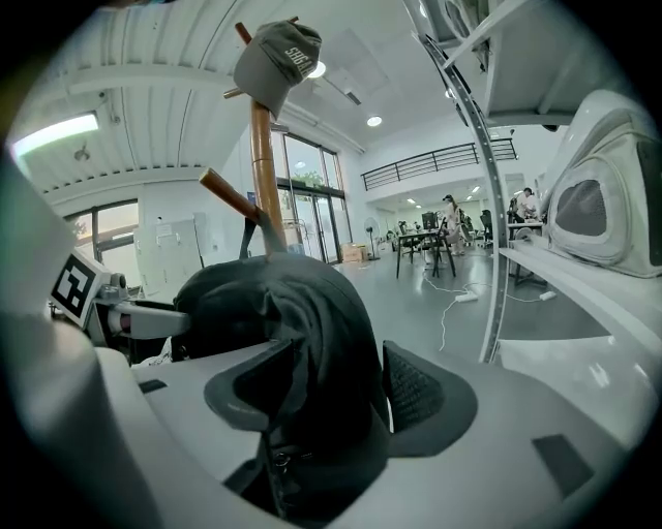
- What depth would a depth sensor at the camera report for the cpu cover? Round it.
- no cpu cover visible
- how far away is the spot at pixel (x=440, y=177) from the camera in this shot
Round it.
- 4.1 m
- brown wooden coat rack visible?
- yes
- If I'm looking through this camera, how far away is the spot at pixel (x=408, y=163)? Round it.
- 4.6 m
